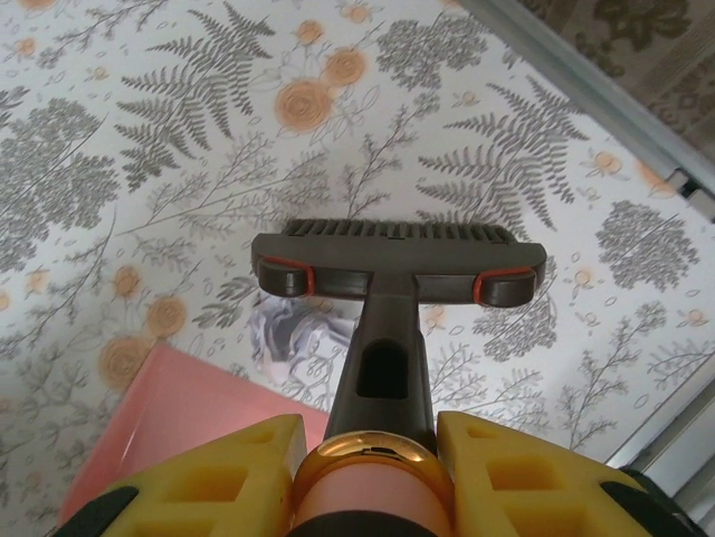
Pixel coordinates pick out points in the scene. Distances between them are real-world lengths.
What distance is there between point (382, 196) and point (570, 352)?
6.20 inches

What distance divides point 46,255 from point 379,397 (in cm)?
31.6

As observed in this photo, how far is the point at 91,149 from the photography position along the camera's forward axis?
0.317m

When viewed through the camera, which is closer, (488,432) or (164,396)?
(488,432)

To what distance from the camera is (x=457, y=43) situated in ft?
1.012

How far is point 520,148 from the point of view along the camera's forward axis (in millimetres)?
295

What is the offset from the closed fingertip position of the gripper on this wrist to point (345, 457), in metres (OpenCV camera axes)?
(-0.004, -0.004, -0.020)

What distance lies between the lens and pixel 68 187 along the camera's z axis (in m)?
0.314

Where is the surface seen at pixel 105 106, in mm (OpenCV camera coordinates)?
(-190, -120, 321)

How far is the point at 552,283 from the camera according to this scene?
0.281m

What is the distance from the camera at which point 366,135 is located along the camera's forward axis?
0.304 meters

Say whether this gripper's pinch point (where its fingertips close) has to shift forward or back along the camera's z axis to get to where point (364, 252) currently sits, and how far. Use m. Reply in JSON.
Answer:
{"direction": "forward", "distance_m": 0.111}

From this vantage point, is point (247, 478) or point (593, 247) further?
point (593, 247)

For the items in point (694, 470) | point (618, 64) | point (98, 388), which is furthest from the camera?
point (618, 64)

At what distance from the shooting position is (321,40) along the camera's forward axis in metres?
0.316

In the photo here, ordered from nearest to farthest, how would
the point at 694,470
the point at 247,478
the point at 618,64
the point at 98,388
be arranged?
1. the point at 247,478
2. the point at 694,470
3. the point at 98,388
4. the point at 618,64

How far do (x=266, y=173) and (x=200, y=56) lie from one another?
107mm

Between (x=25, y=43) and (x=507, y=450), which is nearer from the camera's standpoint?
(x=507, y=450)

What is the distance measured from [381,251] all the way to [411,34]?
19.5 centimetres

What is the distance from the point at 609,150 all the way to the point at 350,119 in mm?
177

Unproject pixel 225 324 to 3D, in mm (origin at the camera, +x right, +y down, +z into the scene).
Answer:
(-91, 38, 292)

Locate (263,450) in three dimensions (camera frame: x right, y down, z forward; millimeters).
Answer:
(-17, 31, 75)

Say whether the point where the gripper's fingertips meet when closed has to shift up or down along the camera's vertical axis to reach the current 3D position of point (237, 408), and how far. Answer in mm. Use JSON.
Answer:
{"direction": "down", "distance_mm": 56}

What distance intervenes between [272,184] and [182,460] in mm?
251

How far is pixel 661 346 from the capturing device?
0.888ft

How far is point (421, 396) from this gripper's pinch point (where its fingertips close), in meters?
0.014

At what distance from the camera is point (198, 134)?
0.313 meters
